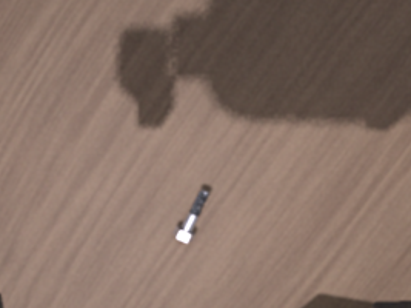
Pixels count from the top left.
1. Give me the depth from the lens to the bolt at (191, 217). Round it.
21 centimeters
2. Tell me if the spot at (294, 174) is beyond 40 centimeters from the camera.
no
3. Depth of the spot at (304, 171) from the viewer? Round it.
21 centimeters
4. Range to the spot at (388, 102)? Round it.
21 centimeters
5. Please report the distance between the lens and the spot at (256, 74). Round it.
21 centimeters
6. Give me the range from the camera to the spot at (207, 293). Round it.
22 centimeters
